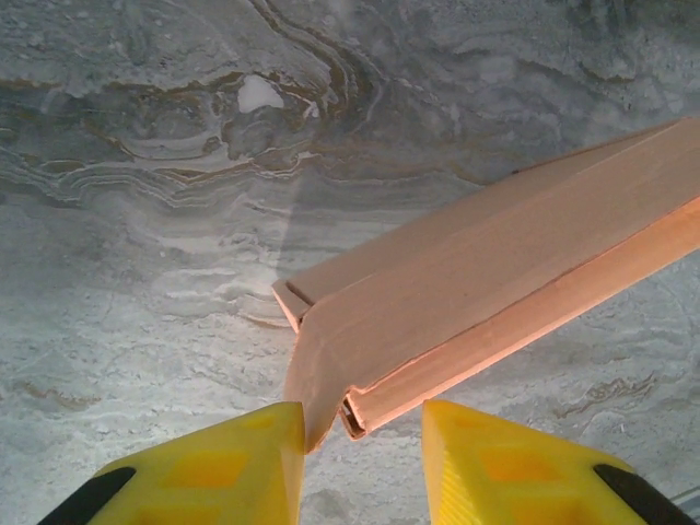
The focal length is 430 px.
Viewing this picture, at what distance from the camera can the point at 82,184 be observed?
193 millimetres

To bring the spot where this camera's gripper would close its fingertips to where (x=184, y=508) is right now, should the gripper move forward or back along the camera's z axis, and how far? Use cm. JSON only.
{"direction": "back", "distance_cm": 3.5}

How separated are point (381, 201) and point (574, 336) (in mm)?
144

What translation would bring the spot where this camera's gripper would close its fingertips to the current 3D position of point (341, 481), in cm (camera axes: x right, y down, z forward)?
(-0.8, 8.0, 13.2)

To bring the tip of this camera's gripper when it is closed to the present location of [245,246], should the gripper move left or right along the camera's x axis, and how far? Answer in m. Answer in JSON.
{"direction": "left", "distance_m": 0.055}

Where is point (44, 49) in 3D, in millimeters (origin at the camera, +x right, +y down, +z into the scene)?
(-137, -94, 188)

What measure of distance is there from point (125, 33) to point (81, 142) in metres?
0.05

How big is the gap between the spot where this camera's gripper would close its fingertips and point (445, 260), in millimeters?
51

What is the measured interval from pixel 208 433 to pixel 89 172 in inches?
6.61

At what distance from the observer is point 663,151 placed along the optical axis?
135 mm

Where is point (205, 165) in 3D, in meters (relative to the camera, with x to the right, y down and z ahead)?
(-0.072, -0.047, 0.205)

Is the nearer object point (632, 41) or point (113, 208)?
point (113, 208)

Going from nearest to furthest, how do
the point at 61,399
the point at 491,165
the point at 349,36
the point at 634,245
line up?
the point at 634,245 < the point at 61,399 < the point at 349,36 < the point at 491,165

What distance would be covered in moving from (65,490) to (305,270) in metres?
0.15

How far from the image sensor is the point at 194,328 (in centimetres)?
20.6

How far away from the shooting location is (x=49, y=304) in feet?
0.63

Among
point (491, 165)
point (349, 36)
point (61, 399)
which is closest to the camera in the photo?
point (61, 399)

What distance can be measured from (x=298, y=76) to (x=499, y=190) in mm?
115

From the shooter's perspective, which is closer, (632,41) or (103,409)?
(103,409)

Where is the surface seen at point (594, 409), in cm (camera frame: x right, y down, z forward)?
(14.7, 9.0, 26.1)

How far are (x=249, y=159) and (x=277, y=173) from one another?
0.01m

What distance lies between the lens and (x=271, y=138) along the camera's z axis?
0.694 feet

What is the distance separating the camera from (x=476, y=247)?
0.400 feet

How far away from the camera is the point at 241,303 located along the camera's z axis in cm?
21.1

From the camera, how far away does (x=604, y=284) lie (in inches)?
5.08

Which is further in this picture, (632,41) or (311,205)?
(632,41)

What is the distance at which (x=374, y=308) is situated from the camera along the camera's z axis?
11.2 centimetres
